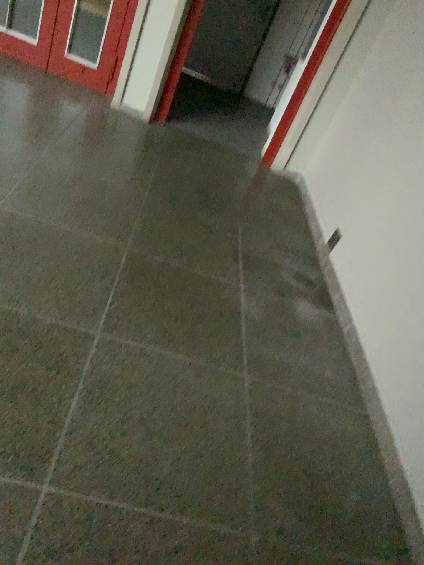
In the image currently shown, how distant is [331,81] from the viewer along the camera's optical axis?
3945 mm

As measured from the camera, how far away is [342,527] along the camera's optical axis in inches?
64.7

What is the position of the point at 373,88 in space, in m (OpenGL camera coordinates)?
(1.20, 1.39, -3.45)

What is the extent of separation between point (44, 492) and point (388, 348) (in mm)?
1631

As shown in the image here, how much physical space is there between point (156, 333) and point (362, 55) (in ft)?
9.92

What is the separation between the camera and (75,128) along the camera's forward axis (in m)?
3.46

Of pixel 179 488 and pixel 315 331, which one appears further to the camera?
pixel 315 331

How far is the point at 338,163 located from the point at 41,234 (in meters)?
2.38

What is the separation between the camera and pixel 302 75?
13.2ft

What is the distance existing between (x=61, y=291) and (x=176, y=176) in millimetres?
1666

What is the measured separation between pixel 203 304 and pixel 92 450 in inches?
39.1

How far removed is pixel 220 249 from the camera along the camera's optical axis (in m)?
2.85

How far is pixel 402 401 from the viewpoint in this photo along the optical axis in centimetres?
203

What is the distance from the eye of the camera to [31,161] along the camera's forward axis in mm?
2842

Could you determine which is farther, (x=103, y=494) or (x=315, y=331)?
(x=315, y=331)

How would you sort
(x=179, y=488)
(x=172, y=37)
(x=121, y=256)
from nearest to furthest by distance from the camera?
(x=179, y=488), (x=121, y=256), (x=172, y=37)

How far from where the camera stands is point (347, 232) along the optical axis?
124 inches

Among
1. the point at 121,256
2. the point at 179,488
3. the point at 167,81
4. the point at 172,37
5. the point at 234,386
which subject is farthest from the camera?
the point at 167,81

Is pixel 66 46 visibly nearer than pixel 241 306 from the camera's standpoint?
No

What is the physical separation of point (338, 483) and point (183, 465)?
623 millimetres

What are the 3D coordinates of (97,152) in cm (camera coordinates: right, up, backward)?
(-80, 87, -326)

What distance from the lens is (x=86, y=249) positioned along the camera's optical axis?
7.73 feet

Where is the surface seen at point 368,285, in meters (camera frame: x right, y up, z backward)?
(0.89, -0.05, -2.63)
